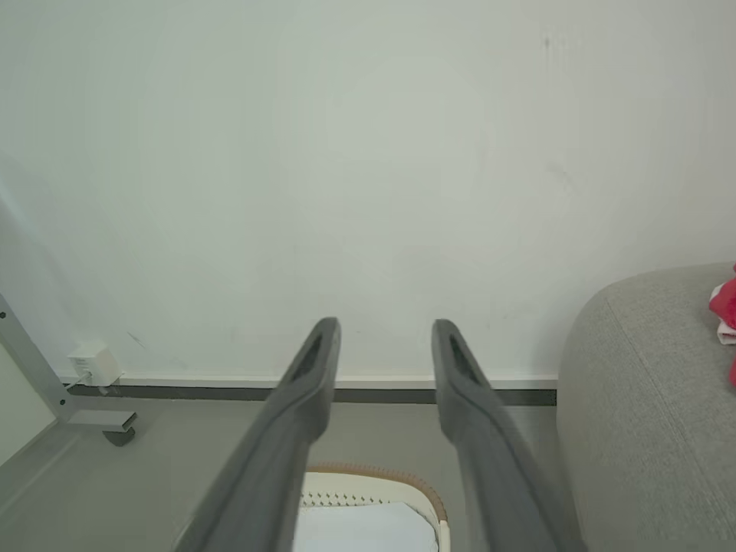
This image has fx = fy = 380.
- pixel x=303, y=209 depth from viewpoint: 641 mm
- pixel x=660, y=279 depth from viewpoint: 393 mm
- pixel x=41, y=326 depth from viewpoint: 945 mm
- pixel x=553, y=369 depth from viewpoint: 657 mm
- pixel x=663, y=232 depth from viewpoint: 515 mm
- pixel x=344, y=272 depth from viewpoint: 675 mm
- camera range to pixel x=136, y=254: 770 mm
